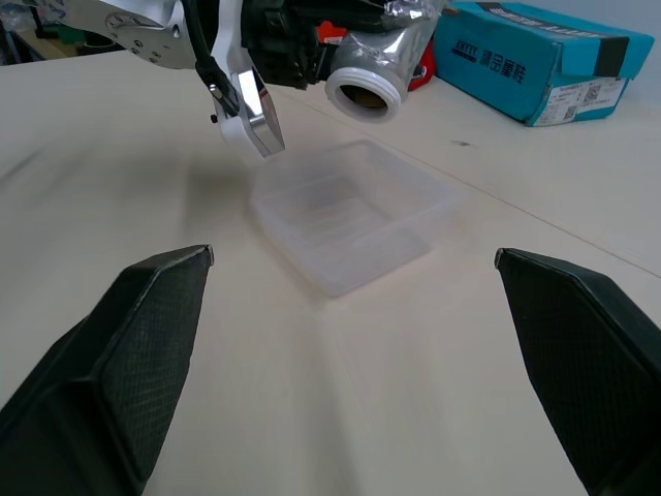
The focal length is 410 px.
Q1. Say how far the point at (237, 67) is from the point at (44, 191). Report lengths in centimetres. Answer in JSON.
A1. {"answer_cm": 21.9}

Q2. What is the direct line distance between the point at (398, 262) and the point at (191, 276), in centimetres? Answer in JSON.
A2. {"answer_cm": 22.0}

Q3. How long would a straight line from the point at (308, 386) to the point at (561, 390) be, in centimetres? Answer in JSON.
A3. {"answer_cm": 15.7}

Q4. Is the point at (561, 390) in excess of 3 centimetres from the lens? Answer in JSON.
A4. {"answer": true}

